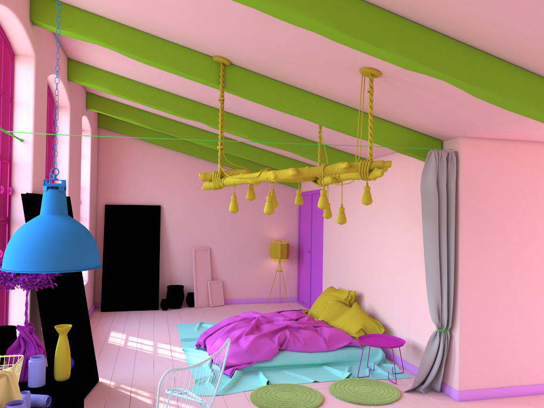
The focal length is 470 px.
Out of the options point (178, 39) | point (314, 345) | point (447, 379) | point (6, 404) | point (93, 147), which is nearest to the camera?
point (6, 404)

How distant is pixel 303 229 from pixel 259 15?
737cm

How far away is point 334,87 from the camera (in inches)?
190

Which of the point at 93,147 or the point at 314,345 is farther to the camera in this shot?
the point at 93,147

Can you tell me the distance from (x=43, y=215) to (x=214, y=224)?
796 cm

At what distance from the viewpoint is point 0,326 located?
14.0 ft

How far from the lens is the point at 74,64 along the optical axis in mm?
6457

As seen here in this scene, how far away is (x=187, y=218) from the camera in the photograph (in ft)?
34.3

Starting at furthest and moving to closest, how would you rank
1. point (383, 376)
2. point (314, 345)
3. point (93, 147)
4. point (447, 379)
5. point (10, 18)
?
point (93, 147) > point (314, 345) > point (383, 376) > point (447, 379) > point (10, 18)

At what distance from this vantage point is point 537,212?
5483 mm

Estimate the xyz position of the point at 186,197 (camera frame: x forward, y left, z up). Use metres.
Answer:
(10.45, 1.89, 0.26)

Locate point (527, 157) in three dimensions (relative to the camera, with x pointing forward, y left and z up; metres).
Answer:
(5.46, -2.96, 0.60)

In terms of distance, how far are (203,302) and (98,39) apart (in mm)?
6742

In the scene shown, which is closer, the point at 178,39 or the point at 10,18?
the point at 10,18

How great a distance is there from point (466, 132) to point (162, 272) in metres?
7.25

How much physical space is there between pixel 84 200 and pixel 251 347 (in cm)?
477

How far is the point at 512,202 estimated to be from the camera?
5.40m

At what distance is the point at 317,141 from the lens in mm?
7207

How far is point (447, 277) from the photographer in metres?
5.29

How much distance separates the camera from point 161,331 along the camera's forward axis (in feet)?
26.5

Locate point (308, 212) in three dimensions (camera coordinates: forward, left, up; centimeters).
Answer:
(1033, -81, -7)

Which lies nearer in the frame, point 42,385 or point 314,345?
point 42,385

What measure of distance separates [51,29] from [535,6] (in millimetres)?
4188
